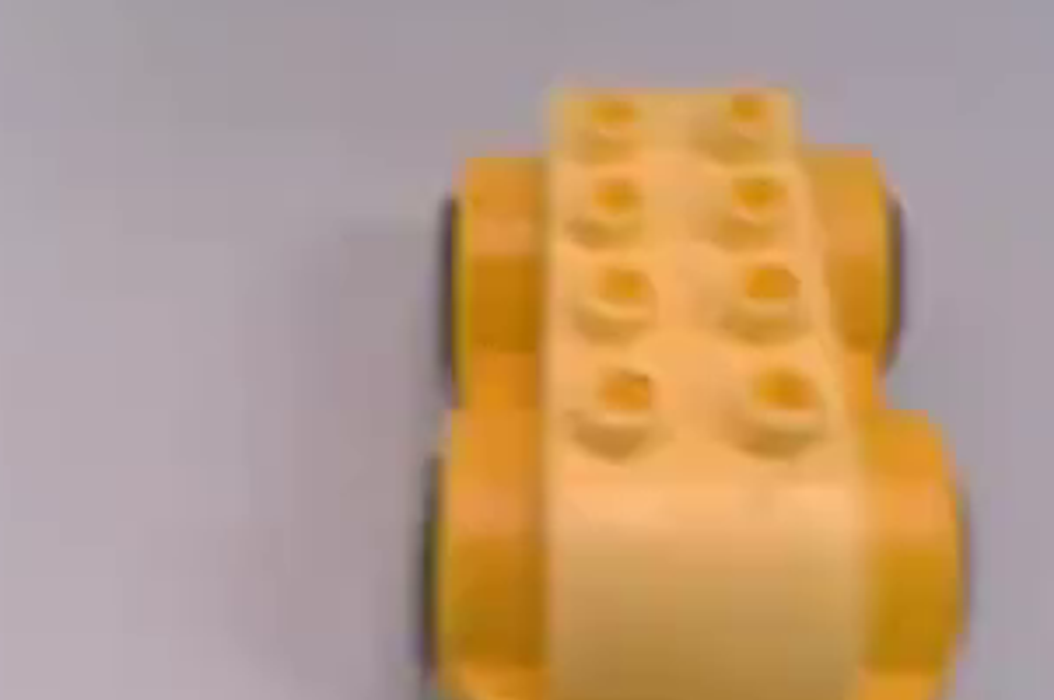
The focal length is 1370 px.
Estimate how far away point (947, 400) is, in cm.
19.5
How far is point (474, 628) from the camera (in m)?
0.15
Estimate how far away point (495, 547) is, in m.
0.15
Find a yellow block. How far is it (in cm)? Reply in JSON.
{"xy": [695, 530], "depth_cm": 13.7}
